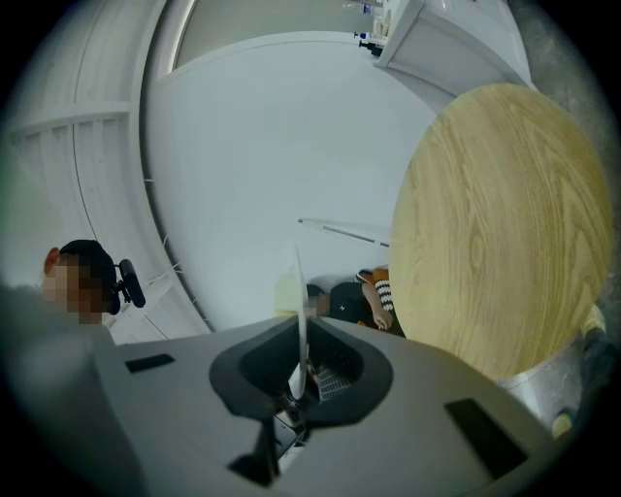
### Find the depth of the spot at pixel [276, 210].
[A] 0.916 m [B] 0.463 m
A

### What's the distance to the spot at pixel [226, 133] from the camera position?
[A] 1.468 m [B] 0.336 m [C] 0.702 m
C

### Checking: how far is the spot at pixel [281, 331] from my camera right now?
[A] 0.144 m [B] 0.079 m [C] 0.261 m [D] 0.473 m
B

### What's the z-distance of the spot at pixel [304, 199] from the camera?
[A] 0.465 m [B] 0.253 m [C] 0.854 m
C

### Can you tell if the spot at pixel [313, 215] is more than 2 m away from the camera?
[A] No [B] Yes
A

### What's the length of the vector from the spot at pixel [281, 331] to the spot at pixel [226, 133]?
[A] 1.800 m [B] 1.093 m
B

